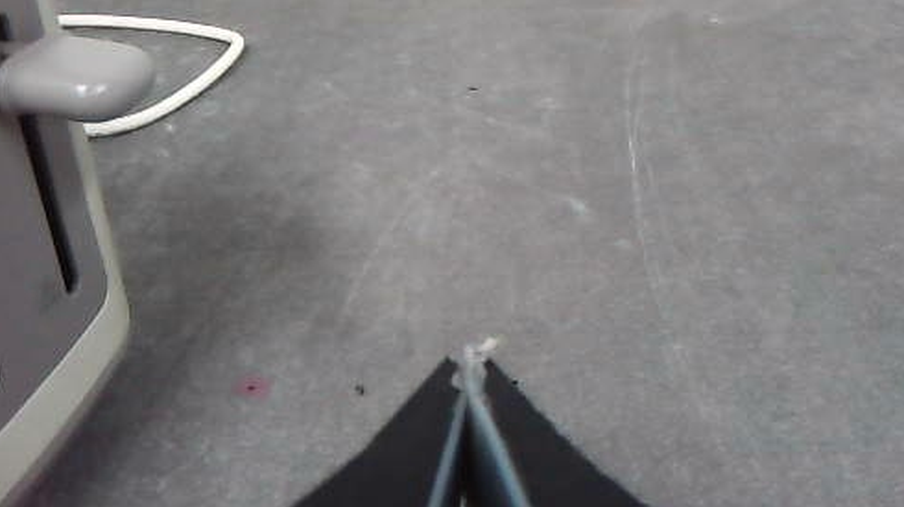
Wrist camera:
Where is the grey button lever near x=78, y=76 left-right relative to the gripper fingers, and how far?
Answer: Roughly 9.5 cm to the left for the grey button lever near x=78, y=76.
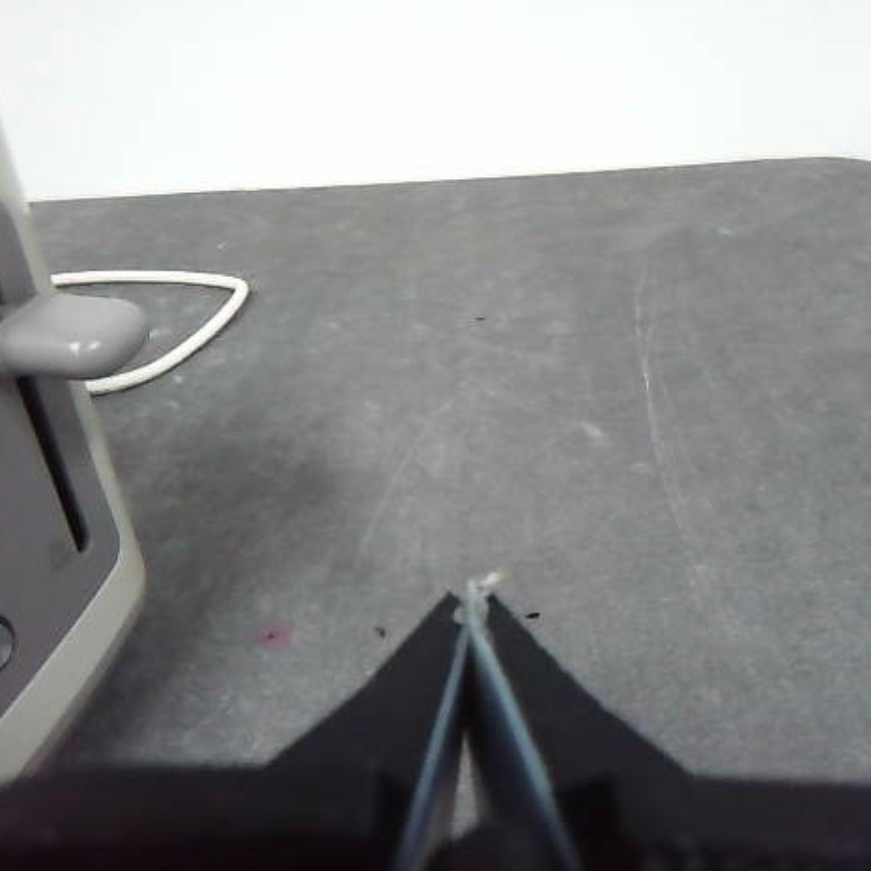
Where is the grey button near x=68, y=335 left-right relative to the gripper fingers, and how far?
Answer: Roughly 9.5 cm to the left for the grey button near x=68, y=335.
